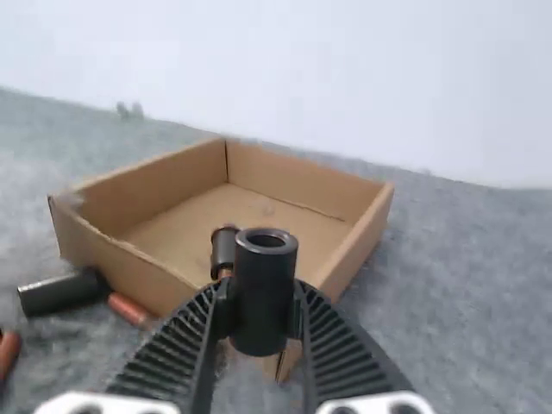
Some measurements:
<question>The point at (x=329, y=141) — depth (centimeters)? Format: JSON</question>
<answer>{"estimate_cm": 41.5}</answer>
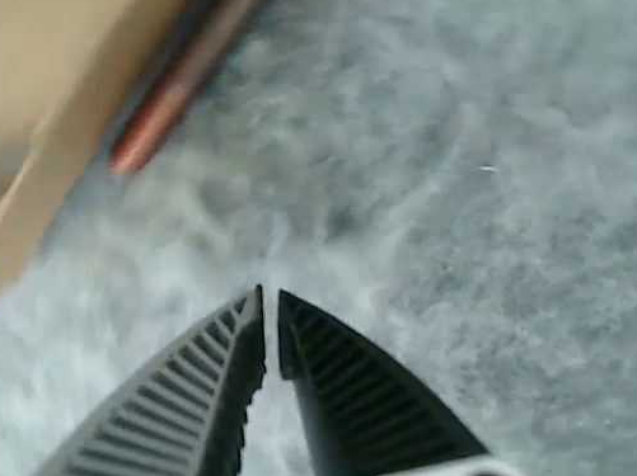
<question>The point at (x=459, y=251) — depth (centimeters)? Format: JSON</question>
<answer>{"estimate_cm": 15.1}</answer>
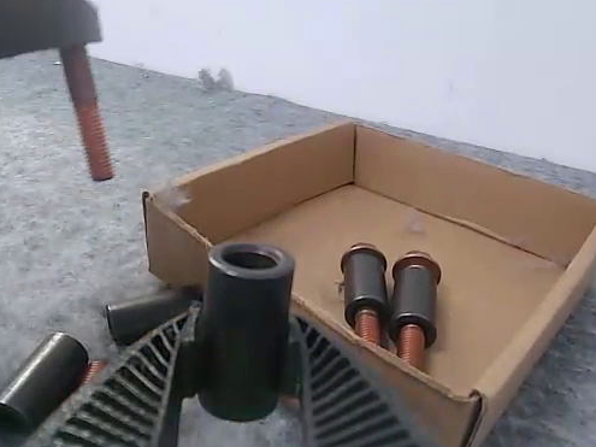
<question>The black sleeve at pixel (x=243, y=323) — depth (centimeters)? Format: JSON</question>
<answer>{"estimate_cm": 10.4}</answer>
